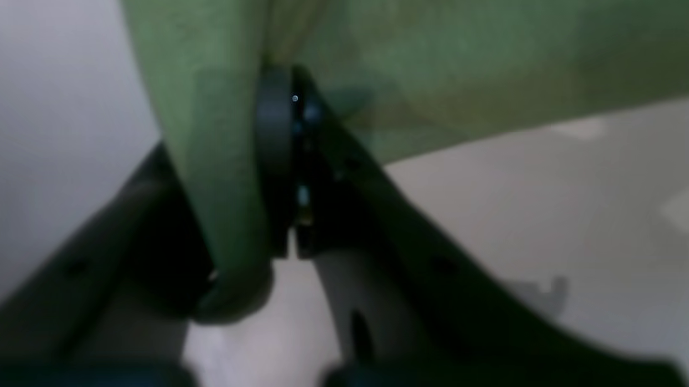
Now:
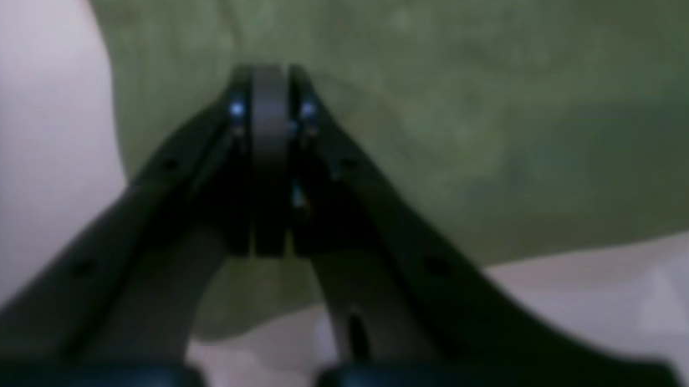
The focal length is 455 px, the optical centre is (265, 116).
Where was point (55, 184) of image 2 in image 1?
hidden
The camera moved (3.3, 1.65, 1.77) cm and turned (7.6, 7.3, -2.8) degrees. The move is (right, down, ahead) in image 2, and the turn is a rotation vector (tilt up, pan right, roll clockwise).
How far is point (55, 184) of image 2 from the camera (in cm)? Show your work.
In image 1: hidden, so can't triangulate
Depth ≈ 14.5 cm
